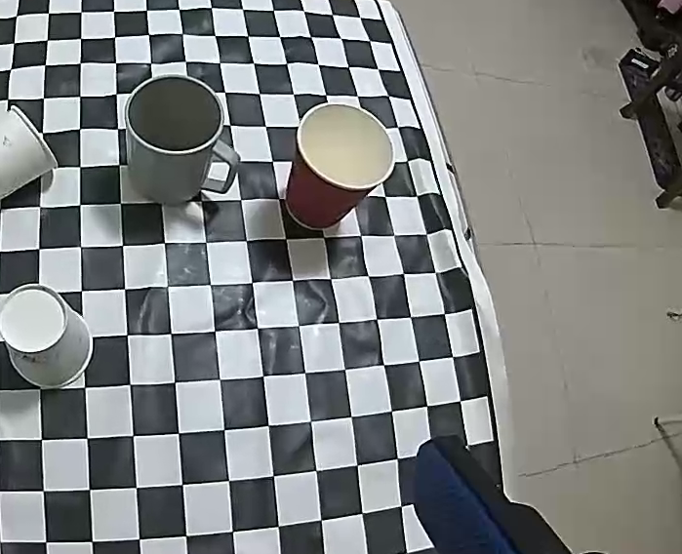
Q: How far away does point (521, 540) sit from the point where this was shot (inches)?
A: approximately 3.5 inches
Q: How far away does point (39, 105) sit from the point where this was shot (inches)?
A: approximately 21.3 inches
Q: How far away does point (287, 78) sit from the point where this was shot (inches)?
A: approximately 25.5 inches
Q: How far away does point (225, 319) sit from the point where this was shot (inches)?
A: approximately 20.6 inches
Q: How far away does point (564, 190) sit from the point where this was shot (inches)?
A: approximately 69.3 inches
